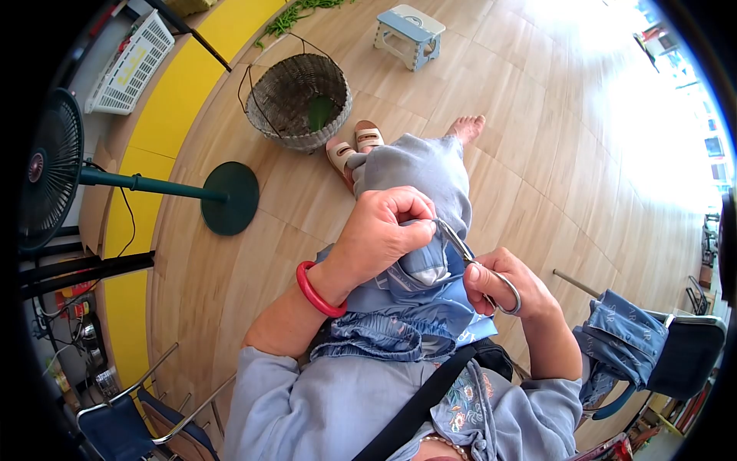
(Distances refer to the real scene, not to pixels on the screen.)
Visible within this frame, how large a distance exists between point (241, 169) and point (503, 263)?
0.971 meters

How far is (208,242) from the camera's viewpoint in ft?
2.766

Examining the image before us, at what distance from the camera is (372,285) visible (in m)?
0.282

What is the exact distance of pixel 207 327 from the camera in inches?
34.60

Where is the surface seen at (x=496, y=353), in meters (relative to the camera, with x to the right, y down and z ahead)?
(0.202, 0.186, 0.340)

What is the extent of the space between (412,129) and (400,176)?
667 mm

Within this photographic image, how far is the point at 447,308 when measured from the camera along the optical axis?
30.8 cm

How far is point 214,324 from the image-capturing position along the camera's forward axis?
2.878 feet

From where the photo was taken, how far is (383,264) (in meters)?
0.204

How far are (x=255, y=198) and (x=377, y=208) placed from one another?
786mm

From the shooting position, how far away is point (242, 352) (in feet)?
0.847

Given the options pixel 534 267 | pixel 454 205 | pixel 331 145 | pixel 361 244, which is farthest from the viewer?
pixel 534 267

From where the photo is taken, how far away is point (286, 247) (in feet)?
2.813

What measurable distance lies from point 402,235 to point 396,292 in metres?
0.091

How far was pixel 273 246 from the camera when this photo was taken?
85.2 cm

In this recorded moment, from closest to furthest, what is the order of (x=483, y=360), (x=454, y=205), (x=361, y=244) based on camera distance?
(x=361, y=244)
(x=454, y=205)
(x=483, y=360)

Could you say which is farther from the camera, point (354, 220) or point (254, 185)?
point (254, 185)

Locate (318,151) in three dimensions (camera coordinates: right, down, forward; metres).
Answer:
(-0.232, -0.356, 0.814)

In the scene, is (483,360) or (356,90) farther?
(356,90)

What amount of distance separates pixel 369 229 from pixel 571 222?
1.154m

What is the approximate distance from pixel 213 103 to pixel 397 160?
116.0 cm

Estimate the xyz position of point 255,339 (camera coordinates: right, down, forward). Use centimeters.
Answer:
(-16.5, 12.5, 26.3)

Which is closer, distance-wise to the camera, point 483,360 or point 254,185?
point 483,360
